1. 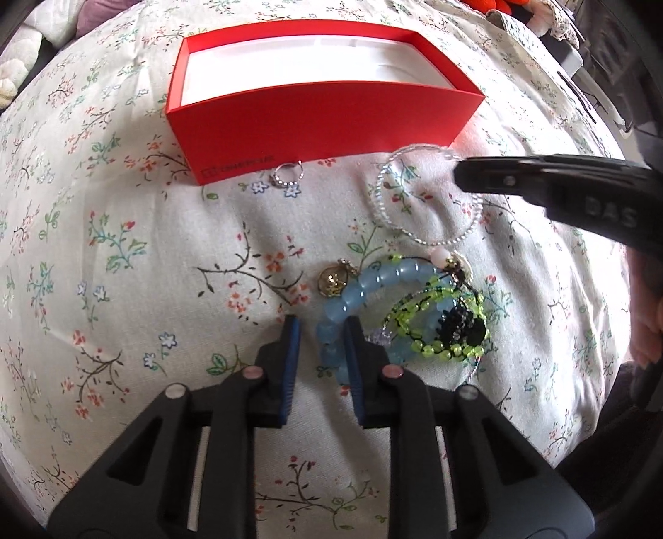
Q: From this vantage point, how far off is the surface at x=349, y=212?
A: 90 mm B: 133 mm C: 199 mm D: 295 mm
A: B
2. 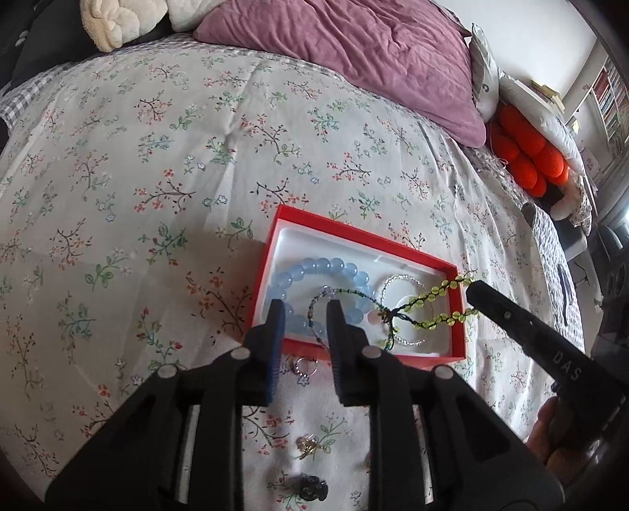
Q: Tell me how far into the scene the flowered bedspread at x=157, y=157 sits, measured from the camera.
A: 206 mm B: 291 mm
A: A
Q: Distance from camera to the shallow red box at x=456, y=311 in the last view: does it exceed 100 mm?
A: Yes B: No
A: A
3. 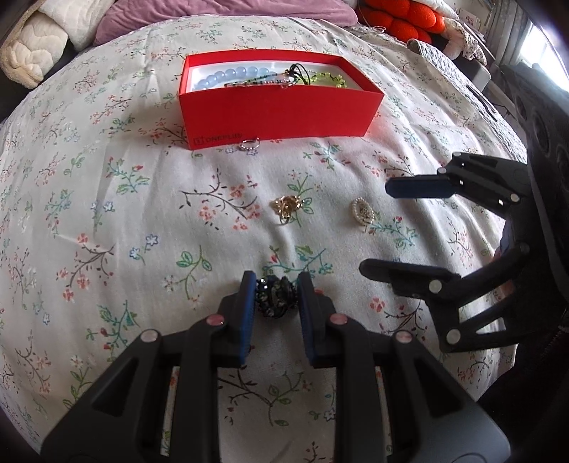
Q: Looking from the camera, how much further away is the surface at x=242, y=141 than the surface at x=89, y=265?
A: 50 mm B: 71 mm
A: B
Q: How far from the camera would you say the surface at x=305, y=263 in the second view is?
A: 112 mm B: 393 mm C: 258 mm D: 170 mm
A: D
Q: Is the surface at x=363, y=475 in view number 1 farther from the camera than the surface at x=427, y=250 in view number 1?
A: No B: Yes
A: A
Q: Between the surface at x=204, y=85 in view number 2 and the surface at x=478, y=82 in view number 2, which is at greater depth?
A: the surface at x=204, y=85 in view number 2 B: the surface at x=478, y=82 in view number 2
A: B
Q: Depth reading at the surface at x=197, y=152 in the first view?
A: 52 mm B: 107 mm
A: B
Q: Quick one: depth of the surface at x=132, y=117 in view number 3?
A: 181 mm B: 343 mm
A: A
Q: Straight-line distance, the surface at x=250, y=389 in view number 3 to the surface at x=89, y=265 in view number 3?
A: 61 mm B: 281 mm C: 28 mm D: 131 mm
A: D
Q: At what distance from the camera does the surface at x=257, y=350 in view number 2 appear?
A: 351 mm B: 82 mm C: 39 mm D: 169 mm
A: B
